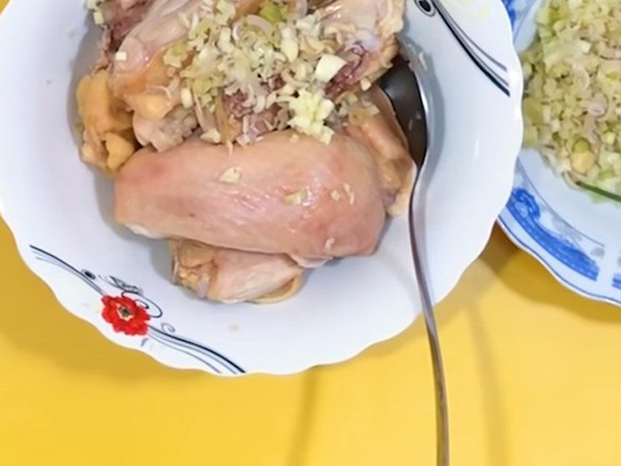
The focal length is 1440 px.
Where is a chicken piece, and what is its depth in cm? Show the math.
Position in the image: (258, 196)
Edge pixels: (115, 191), (381, 201)
Size in pixels = √((381 - 115)² + (201 - 191)²) = 266 px
True size ≈ 10.9 cm
Depth = focal length × true size / size in pixels = 1440 × 10.9 / 266 = 59.0 cm
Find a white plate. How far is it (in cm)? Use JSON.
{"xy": [139, 264], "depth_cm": 62.7}
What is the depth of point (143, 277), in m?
0.622
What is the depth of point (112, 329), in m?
0.599
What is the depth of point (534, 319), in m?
0.667
